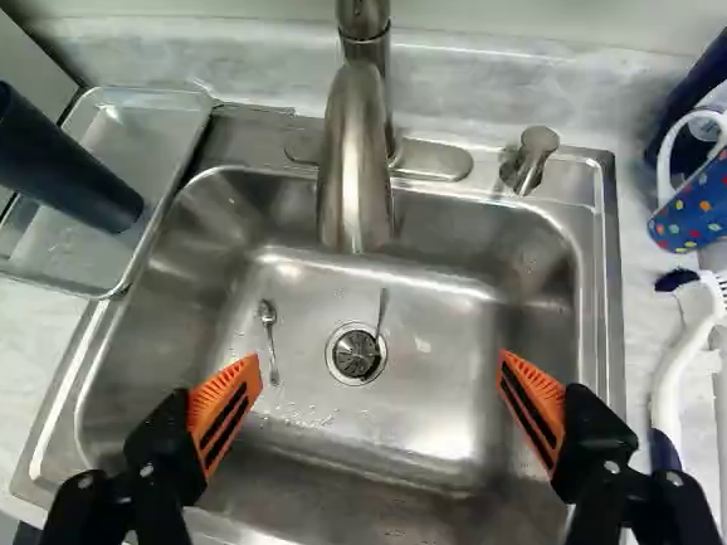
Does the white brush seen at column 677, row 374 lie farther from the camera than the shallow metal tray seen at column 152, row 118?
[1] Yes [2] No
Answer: [2]
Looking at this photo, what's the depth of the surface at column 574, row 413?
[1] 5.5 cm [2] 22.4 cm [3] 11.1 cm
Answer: [3]
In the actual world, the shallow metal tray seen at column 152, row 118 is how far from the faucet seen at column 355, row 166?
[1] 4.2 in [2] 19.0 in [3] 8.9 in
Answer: [2]
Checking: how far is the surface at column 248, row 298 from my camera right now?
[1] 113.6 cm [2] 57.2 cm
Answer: [2]
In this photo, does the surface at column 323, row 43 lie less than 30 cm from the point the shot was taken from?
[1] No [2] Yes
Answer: [1]
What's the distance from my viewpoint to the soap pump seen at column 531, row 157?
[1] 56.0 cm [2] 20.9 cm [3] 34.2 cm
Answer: [3]
